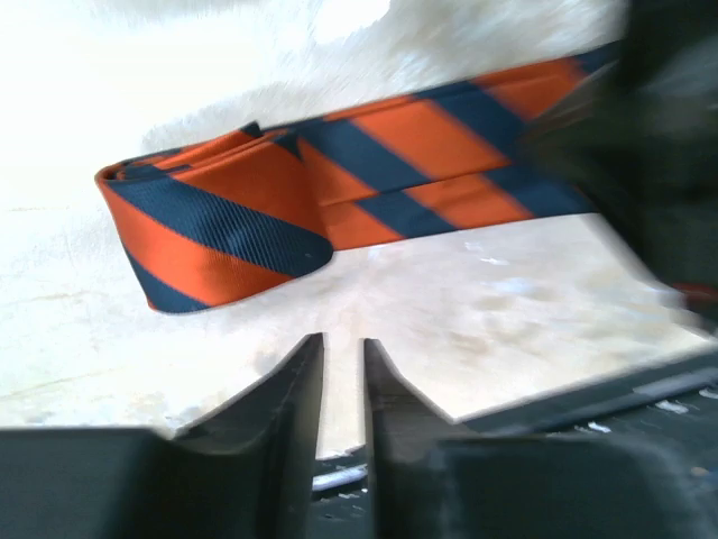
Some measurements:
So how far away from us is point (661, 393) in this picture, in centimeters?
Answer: 24.9
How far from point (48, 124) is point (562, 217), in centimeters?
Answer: 23.4
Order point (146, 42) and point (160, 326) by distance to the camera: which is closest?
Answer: point (146, 42)
